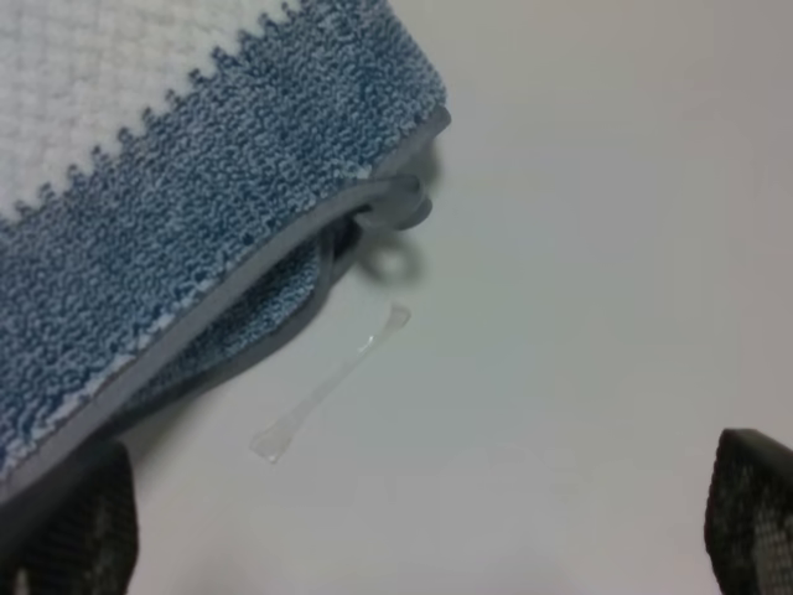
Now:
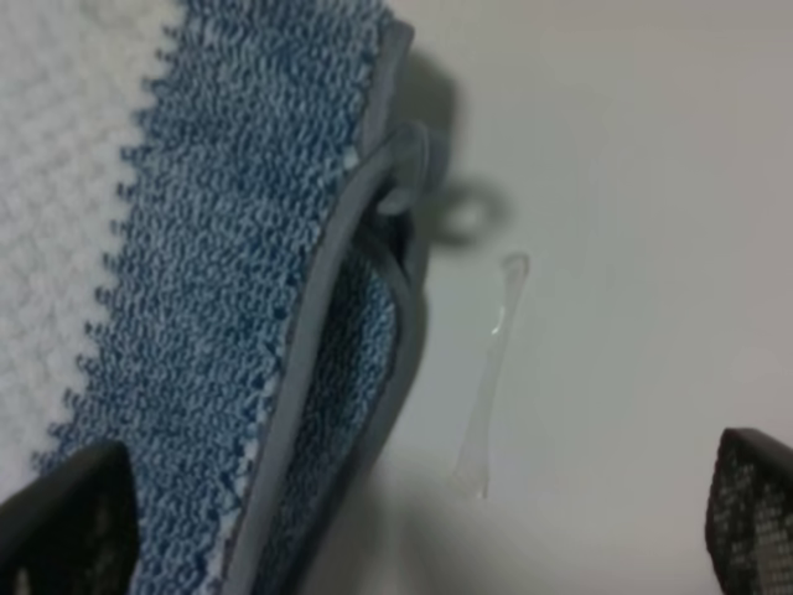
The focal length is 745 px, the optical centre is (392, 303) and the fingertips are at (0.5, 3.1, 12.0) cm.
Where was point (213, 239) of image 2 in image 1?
[238, 157]
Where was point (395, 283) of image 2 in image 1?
[323, 273]
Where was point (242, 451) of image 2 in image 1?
[158, 317]
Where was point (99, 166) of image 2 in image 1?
[191, 47]
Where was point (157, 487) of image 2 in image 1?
[84, 302]
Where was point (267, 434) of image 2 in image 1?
[182, 316]
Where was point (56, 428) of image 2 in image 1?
[23, 206]
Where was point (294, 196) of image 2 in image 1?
[313, 169]
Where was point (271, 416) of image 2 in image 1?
[194, 306]
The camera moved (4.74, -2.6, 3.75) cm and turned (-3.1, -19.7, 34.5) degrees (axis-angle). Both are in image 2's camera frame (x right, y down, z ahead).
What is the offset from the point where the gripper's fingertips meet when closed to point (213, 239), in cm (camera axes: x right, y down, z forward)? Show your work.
Match in image 1: (238, 157)
Lens distortion: small
With the camera's turn undone = (238, 157) rotated by (3.1, 19.7, -34.5) degrees = (415, 158)
Shift in x = 415 - 213 = 202 px
Pixels from centre = 415 - 392 = 23 px
Depth = (focal length × move right - pixels from centre × move ahead) / shift = (745 × 4.74 - 23 × 3.75) / 202 = (3531.3 - 86.25) / 202 = 3445.05 / 202 = 17.1 cm
Right of the camera = (x - centre x) × depth / focal length = (213 - 392) × 17.1 / 745 = -4.1 cm
Down from the camera = (y - centre y) × depth / focal length = (239 - 303) × 17.1 / 745 = -1.5 cm
Offset = (right, down, depth) - fingertips = (-4.1, -1.5, 17.1) - (0.5, 3.1, 12.0) = (-4.6, -4.6, 5.1) cm
Between the fingers? no
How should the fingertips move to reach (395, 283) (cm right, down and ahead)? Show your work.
Match in image 1: (323, 273)
Lens distortion: small
With the camera's turn undone = (323, 273) rotated by (3.1, 19.7, -34.5) degrees = (550, 202)
Shift in x = 550 - 395 = 155 px
Pixels from centre = 550 - 392 = 158 px
Depth = (focal length × move right - pixels from centre × move ahead) / shift = (745 × 4.74 - 158 × 3.75) / 155 = (3531.3 - 592.5) / 155 = 2938.8 / 155 = 19.0 cm
Right of the camera = (x - centre x) × depth / focal length = (395 - 392) × 19.0 / 745 = 0.1 cm
Down from the camera = (y - centre y) × depth / focal length = (283 - 303) × 19.0 / 745 = -0.5 cm
Offset = (right, down, depth) - fingertips = (0.1, -0.5, 19.0) - (0.5, 3.1, 12.0) = (-0.4, -3.6, 7.0) cm
Between the fingers? no
